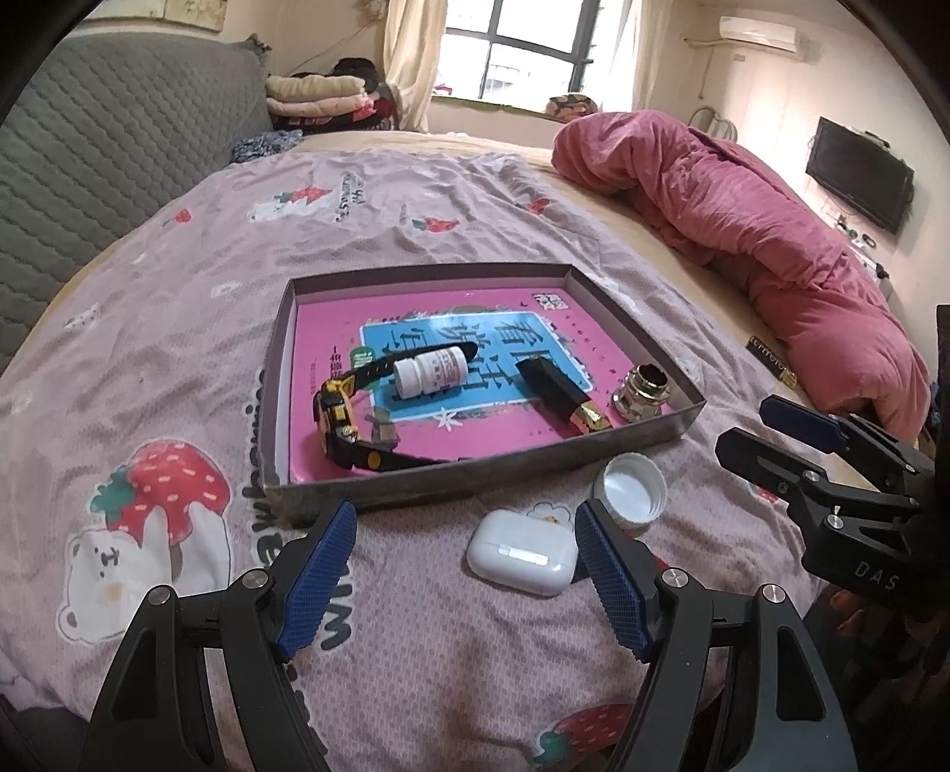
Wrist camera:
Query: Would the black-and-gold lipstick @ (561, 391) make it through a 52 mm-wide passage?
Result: Yes.
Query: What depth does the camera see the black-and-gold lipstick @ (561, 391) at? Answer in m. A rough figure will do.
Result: ~0.24 m.
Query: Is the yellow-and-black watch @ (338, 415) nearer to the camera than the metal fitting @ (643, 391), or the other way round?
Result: The yellow-and-black watch.
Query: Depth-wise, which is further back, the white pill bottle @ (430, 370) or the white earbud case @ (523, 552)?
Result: The white pill bottle.
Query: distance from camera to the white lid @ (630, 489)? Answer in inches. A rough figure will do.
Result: ~9 in.
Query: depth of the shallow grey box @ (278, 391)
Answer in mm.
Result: ~223 mm.
